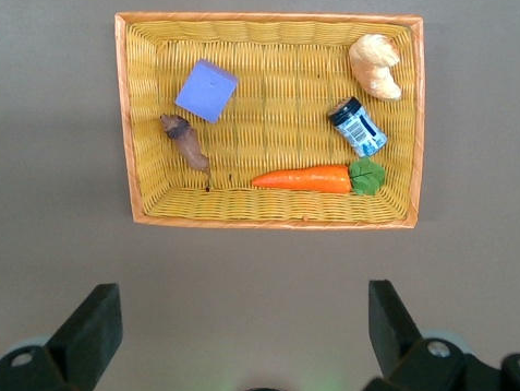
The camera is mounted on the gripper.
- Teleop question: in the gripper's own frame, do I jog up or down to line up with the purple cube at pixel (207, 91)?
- Move up.
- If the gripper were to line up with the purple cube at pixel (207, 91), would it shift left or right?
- Hmm, left.
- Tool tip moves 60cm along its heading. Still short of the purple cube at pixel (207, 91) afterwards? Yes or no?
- no
